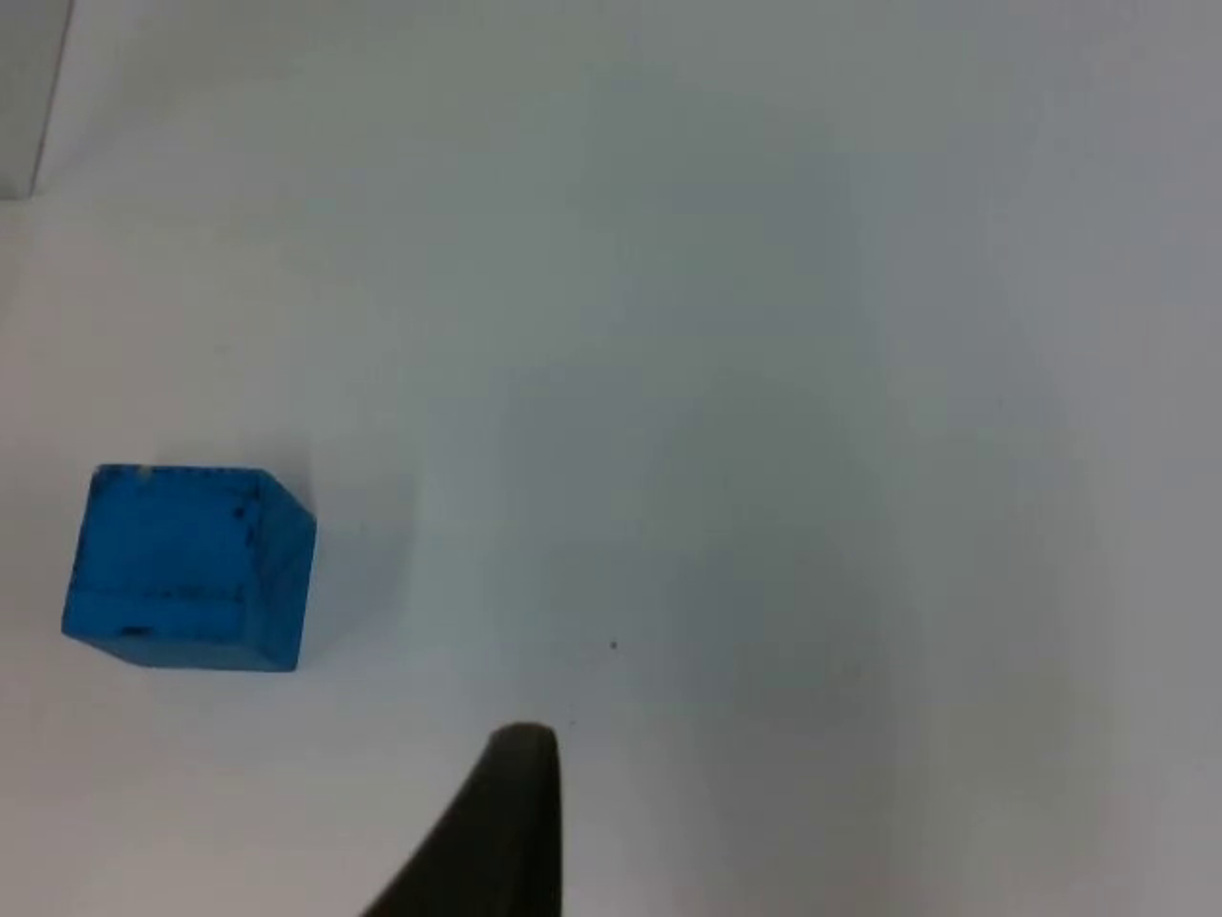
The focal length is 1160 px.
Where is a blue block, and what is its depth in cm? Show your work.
Pixel: (193, 554)
Edge pixels: (76, 550), (307, 583)
Apparent size = √((307 - 76)² + (583 - 550)²) = 233 px
Real size ≈ 6.6 cm
Depth = focal length × real size / apparent size = 1160 × 6.6 / 233 = 32.9 cm
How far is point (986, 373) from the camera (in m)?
0.387
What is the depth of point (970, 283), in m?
0.399
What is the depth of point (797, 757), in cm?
34.7
